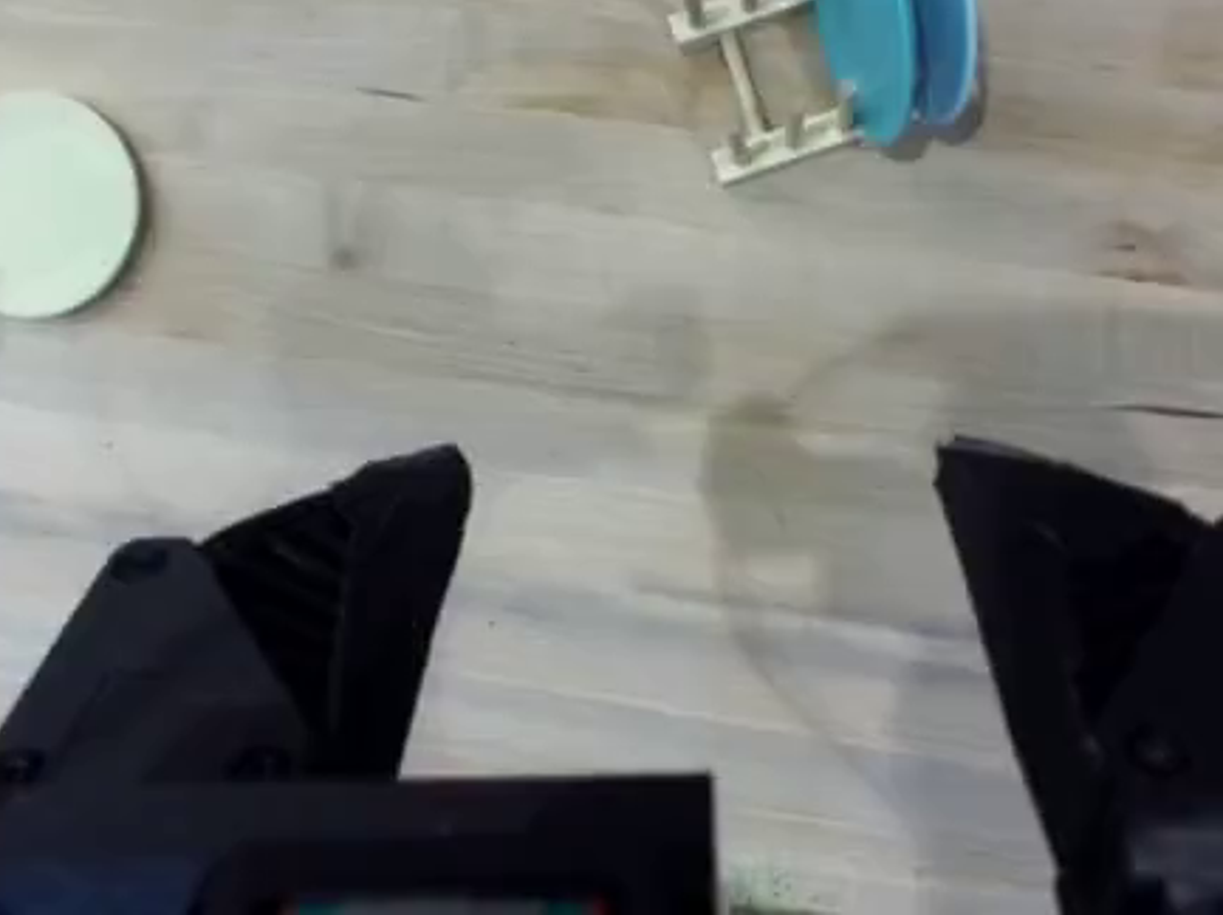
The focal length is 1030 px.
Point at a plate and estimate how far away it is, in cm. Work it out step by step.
Location: (32, 204)
Endpoints: (35, 91), (35, 317)
Apparent span = 317 − 91 = 226 px
Actual span ≈ 11.6 cm
Distance from the camera = focal length × actual span / apparent span = 1030 × 11.6 / 226 = 52.9 cm
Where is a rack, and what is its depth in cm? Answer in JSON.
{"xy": [752, 91], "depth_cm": 48.7}
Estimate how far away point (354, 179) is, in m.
0.514
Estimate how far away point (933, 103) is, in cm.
42.0
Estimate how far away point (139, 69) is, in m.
0.525
